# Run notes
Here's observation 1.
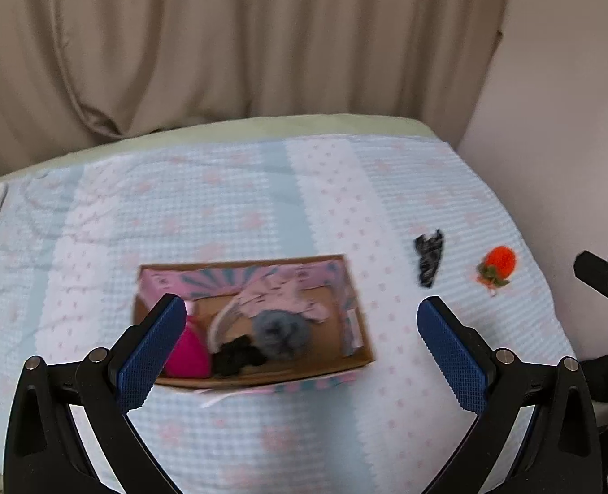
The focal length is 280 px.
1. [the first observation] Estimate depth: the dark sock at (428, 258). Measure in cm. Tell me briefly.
Close to 49.3 centimetres.
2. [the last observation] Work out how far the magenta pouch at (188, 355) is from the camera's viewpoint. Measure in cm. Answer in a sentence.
It's 32.3 centimetres away.
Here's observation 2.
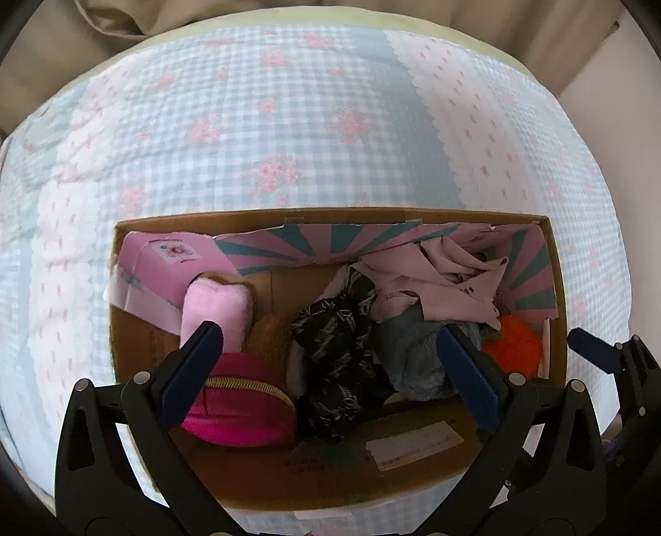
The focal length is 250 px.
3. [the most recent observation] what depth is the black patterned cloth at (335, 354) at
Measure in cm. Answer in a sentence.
It's roughly 15.0 centimetres from the lens.
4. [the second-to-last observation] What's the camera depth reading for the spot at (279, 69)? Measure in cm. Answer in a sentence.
It's roughly 67.1 centimetres from the lens.
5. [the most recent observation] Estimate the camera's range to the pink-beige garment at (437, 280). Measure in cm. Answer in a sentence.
It's roughly 15.3 centimetres from the lens.
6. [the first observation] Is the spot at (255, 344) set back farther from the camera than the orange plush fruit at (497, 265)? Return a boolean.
False
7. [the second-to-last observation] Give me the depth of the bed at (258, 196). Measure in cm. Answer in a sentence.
The depth is 58.2 centimetres.
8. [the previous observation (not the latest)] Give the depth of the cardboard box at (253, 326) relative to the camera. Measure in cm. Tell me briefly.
Estimated at 38.8 centimetres.
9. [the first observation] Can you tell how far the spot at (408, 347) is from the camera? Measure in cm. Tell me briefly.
Estimated at 42.3 centimetres.
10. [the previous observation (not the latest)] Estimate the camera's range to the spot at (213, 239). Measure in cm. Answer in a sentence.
It's roughly 51.4 centimetres from the lens.
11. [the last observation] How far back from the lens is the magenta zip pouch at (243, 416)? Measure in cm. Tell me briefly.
Around 10.1 centimetres.
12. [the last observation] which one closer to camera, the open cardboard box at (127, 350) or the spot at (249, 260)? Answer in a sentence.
The open cardboard box at (127, 350) sits closer.
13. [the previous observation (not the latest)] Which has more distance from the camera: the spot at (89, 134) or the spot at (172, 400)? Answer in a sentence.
The spot at (89, 134) is the more distant one.
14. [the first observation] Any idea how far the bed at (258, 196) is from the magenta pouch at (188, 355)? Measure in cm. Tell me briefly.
~36.7 centimetres
